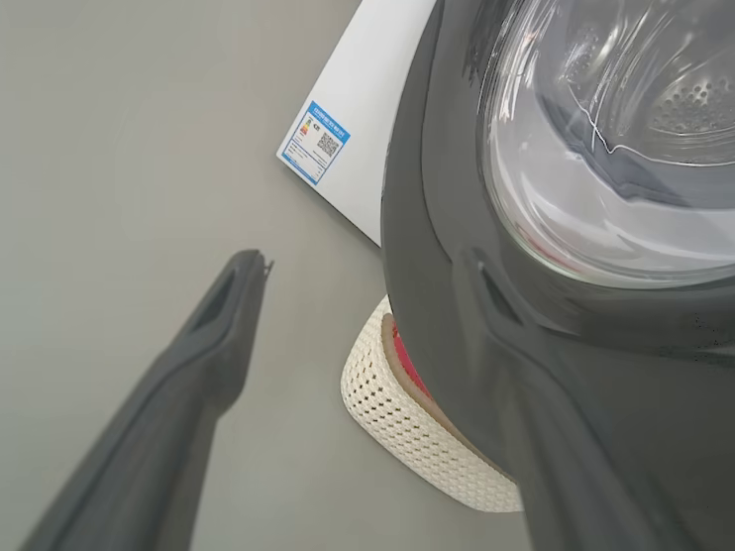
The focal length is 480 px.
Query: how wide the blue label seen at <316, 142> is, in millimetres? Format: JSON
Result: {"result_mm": 64}
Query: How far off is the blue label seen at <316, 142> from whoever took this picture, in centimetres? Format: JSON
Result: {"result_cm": 61.3}
